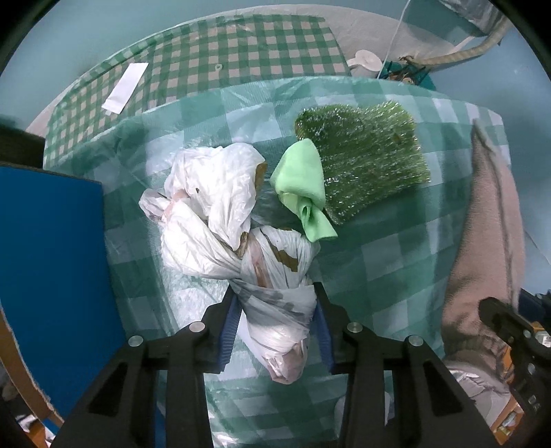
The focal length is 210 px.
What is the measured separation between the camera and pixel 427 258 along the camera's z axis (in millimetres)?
150

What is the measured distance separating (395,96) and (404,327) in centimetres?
21.1

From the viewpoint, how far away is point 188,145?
0.446 feet

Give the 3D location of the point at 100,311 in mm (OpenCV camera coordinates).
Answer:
(-137, 62, 116)

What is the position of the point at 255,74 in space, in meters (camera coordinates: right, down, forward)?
(-0.052, -0.429, 0.457)

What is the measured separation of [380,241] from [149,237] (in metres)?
0.17

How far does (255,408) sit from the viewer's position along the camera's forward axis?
0.495ft

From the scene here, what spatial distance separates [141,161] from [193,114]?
5.4 cm

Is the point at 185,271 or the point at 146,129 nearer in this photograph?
the point at 185,271

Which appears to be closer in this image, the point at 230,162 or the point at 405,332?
the point at 230,162

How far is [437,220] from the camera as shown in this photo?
14.8 cm

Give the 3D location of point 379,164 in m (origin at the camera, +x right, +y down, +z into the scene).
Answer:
(0.075, -0.048, 0.131)

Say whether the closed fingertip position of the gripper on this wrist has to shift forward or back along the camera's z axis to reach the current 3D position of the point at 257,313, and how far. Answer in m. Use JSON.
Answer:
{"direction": "back", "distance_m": 0.037}

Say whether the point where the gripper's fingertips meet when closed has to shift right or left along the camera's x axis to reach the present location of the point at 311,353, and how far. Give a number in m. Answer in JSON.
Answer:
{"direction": "right", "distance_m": 0.031}

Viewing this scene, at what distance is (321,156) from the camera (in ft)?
0.42

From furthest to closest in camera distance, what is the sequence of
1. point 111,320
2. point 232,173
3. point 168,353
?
point 111,320, point 232,173, point 168,353

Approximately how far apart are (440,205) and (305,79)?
0.16 metres

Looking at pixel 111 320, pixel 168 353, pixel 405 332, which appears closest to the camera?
pixel 168 353

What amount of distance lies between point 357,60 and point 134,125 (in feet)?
2.74

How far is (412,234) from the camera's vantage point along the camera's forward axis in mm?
147

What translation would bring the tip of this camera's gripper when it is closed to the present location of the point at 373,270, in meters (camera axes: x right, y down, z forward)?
(0.076, -0.006, 0.017)

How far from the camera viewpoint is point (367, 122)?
126 millimetres

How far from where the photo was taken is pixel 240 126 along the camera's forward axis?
137mm

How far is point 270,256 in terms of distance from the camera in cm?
9.9

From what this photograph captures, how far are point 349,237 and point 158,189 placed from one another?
0.470 ft

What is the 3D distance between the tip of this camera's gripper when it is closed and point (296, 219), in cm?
4.8

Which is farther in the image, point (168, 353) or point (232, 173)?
point (232, 173)
